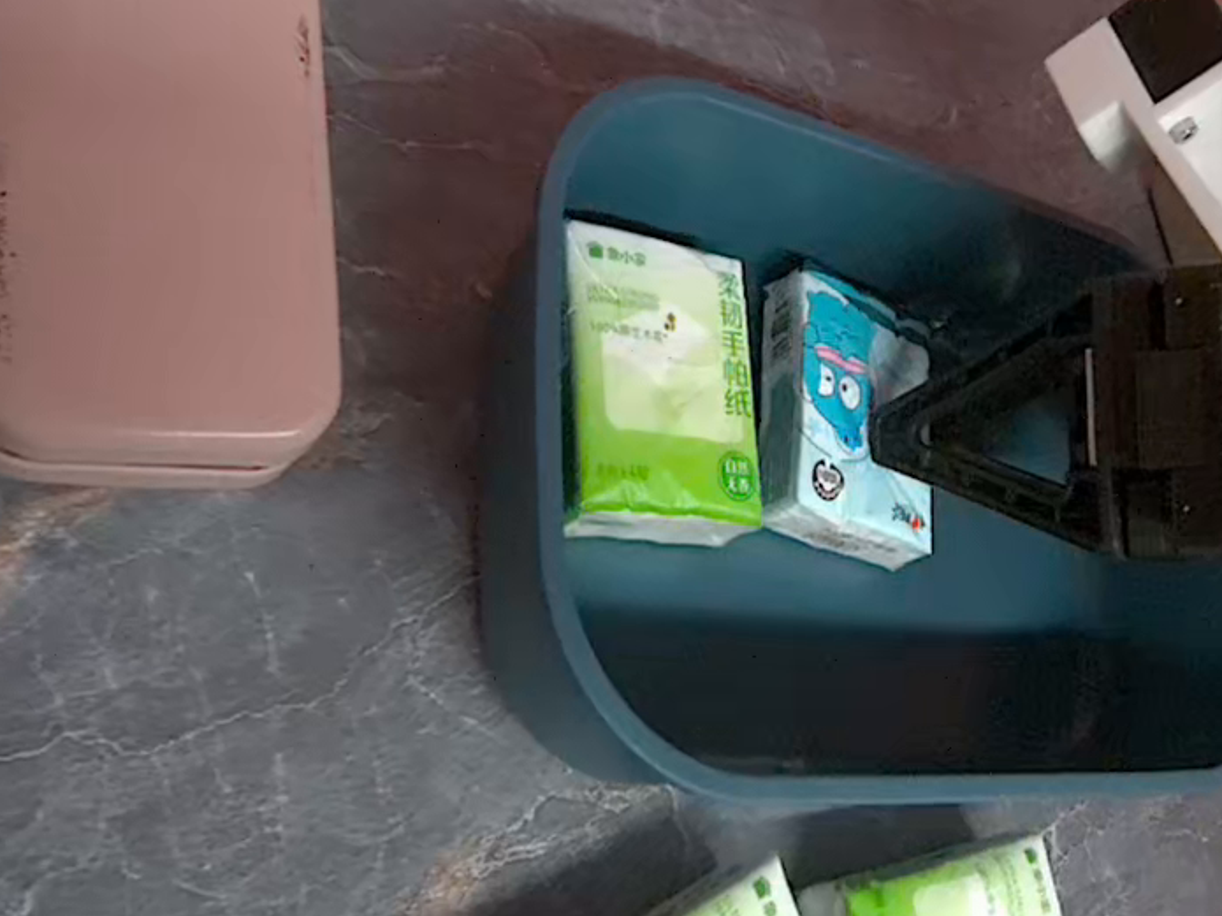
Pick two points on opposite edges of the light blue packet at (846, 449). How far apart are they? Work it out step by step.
Real size ≈ 7.5 cm
Opposite edges: (842, 282), (849, 558)
Apparent size = √((849 − 842)² + (558 − 282)²) = 276 px
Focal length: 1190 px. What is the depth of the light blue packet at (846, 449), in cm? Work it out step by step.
Distance from the camera = focal length × real size / apparent size = 1190 × 7.5 / 276 = 32.3 cm
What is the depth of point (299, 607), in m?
0.266
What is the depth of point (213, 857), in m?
0.242
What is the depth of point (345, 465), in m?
0.282
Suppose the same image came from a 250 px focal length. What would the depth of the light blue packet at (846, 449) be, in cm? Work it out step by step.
Distance from the camera = focal length × real size / apparent size = 250 × 7.5 / 276 = 6.8 cm
